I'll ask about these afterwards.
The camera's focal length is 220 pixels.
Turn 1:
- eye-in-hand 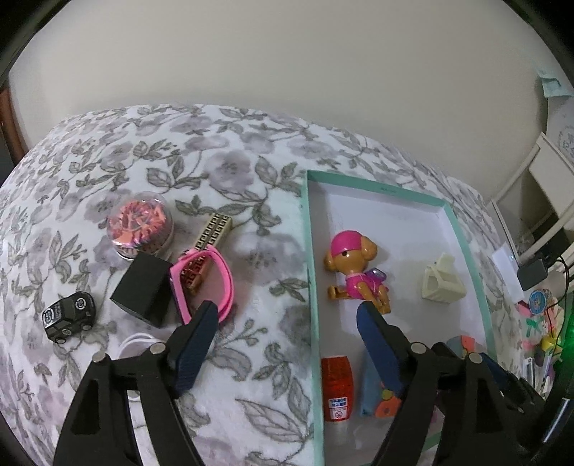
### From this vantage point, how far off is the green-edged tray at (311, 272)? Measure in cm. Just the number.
17.2

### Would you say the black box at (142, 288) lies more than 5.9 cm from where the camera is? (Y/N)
Y

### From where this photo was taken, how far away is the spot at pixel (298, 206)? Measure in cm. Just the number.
24.3

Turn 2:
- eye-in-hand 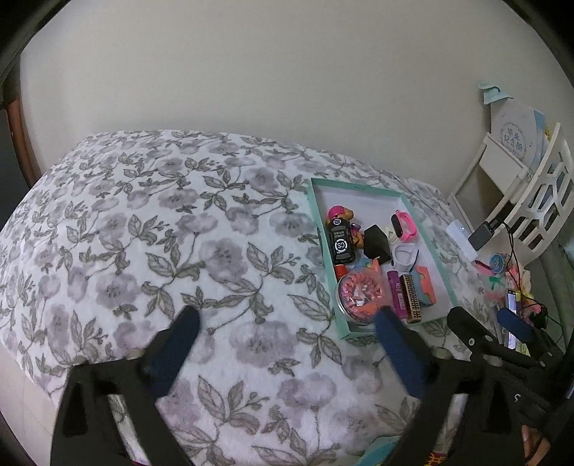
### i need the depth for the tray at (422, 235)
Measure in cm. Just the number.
38.3

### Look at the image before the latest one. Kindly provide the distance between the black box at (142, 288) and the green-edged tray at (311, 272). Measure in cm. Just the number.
13.3

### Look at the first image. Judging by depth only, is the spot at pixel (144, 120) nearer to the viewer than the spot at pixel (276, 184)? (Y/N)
N

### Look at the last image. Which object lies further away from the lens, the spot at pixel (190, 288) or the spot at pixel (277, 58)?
spot at pixel (277, 58)

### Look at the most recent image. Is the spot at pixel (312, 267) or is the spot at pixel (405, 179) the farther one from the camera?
spot at pixel (405, 179)

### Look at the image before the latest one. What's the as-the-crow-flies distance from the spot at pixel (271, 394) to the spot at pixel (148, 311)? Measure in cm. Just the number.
11.0

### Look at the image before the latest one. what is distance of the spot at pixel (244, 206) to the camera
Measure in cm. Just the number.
23.0

